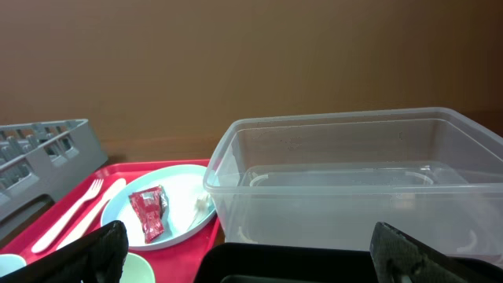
distance, fingertips to the white fork at (53,232) - 41 centimeters
the plate at (178,178) ahead of fingertips along the approach axis - 31 centimeters
the plate at (178,178) left or right of hand - Left
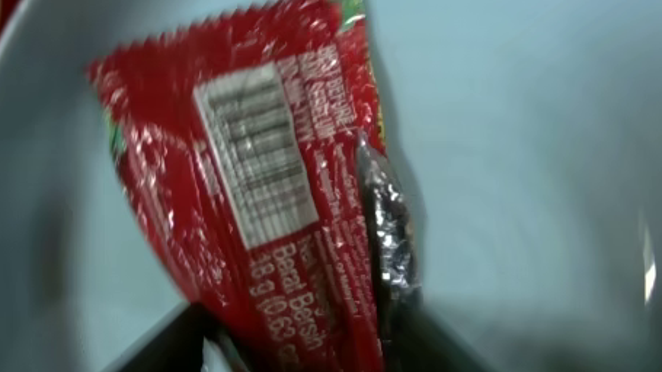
distance, fingertips to the plate at (571,7) - 8 centimeters
